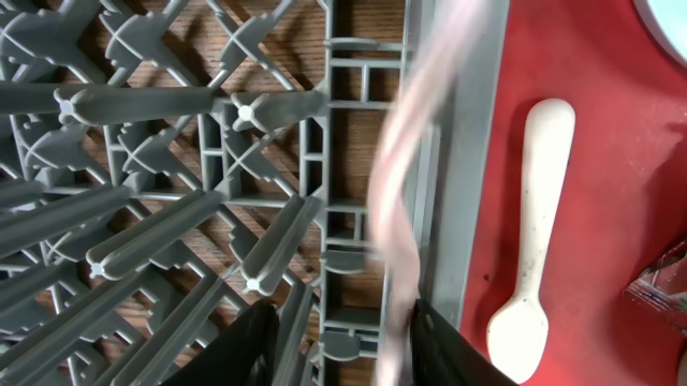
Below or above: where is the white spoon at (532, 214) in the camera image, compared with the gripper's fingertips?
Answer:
above
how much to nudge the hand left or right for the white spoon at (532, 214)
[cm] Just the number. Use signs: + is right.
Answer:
9.8
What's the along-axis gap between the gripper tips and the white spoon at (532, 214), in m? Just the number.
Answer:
0.084
